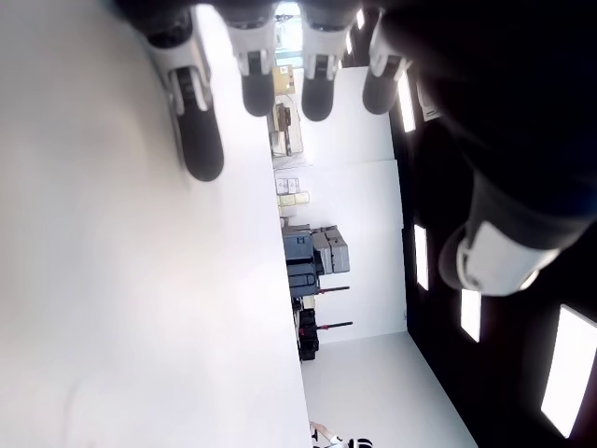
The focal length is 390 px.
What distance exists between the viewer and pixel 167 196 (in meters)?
0.120

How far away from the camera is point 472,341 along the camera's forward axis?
3.010m

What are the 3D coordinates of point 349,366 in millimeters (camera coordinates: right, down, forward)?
(601, 1555, 4276)

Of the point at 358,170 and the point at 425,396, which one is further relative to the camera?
the point at 358,170

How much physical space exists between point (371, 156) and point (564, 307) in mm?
2879

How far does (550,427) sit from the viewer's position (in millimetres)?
1888

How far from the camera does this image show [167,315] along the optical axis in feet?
0.364

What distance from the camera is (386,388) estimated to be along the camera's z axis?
376.4cm

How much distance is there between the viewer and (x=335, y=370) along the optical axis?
13.994ft

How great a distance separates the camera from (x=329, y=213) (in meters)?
4.553

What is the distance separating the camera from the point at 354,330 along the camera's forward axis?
4904 mm

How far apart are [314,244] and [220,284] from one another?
3933 mm

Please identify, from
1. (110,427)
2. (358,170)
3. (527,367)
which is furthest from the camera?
(358,170)

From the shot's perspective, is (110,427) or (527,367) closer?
(110,427)

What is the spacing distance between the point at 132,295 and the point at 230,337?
10.5 centimetres

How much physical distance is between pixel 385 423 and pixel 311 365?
1.385m

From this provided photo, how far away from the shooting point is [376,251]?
4597mm

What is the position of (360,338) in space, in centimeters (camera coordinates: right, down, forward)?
(82.4, 139.1, 490.2)

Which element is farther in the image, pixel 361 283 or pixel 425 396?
pixel 361 283

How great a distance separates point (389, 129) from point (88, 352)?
445.4 centimetres

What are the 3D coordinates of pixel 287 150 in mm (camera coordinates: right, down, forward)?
(-106, -906, 4328)

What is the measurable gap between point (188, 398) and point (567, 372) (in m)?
2.577

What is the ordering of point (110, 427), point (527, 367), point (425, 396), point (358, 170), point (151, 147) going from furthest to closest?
1. point (358, 170)
2. point (425, 396)
3. point (527, 367)
4. point (151, 147)
5. point (110, 427)
